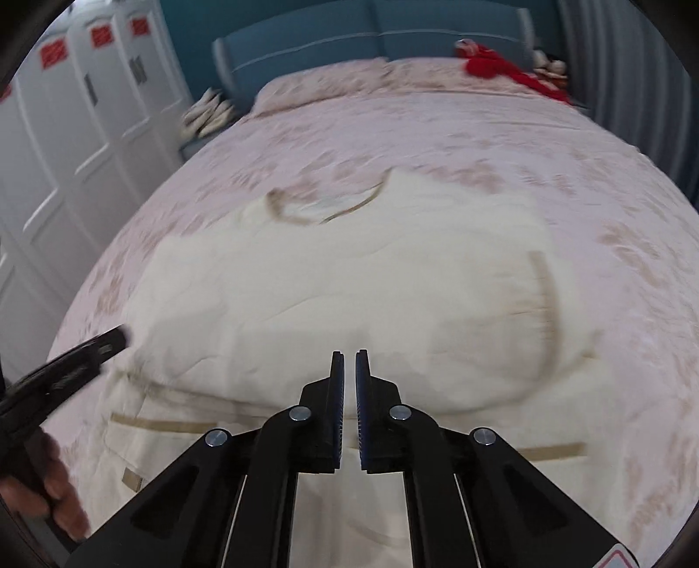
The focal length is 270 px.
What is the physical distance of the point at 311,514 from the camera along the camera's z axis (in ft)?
0.404

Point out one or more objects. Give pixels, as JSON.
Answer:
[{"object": "blue headboard", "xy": [305, 39]}, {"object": "tan cuff band", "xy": [550, 297]}]

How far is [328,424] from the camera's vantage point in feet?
0.246

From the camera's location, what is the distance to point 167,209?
54.1 cm

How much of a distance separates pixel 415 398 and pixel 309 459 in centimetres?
10.9

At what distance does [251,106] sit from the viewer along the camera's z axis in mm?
1277

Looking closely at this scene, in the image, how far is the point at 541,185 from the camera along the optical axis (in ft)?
1.077

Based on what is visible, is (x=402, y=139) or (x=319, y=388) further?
(x=402, y=139)

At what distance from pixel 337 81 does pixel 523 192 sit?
107.5 centimetres

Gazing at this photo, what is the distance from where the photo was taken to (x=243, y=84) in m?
1.169

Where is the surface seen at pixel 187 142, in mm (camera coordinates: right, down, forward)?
(-1120, -1031, 1385)

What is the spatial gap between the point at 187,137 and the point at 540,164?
6.478ft

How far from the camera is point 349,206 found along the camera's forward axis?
1.126 ft

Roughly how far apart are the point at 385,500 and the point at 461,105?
98.6cm

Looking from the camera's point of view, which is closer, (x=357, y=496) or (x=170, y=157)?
(x=357, y=496)

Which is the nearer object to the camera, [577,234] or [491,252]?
[491,252]

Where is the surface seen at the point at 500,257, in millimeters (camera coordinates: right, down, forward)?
(130, -32, 211)

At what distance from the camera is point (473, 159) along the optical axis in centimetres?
40.0
